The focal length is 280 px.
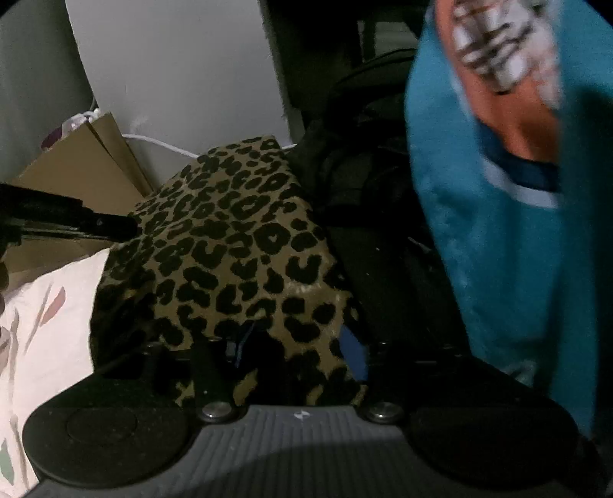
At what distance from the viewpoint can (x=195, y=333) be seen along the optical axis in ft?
0.561

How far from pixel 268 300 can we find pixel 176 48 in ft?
0.985

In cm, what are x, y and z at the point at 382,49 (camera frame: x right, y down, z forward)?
(13.9, -36.1, 38.5)

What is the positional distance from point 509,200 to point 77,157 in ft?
1.440

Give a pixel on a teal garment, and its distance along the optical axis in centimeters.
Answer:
[517,249], 9.3 centimeters

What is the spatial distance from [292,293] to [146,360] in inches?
4.66

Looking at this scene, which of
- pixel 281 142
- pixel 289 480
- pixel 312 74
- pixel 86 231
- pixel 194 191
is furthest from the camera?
pixel 312 74

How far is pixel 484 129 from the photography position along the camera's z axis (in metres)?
0.087

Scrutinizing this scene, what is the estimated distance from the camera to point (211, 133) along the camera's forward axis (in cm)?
32.1

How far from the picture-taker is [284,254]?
20.5 cm

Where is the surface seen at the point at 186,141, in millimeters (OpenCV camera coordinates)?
(-147, -148, 322)

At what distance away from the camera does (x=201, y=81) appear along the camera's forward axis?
0.273m

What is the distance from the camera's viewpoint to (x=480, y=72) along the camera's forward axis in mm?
75

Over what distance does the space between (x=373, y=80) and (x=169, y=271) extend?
0.752ft

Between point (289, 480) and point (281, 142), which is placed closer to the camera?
point (289, 480)

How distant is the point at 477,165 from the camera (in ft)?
0.320

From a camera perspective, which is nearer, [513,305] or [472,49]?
[472,49]

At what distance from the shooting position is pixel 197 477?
0.035 meters
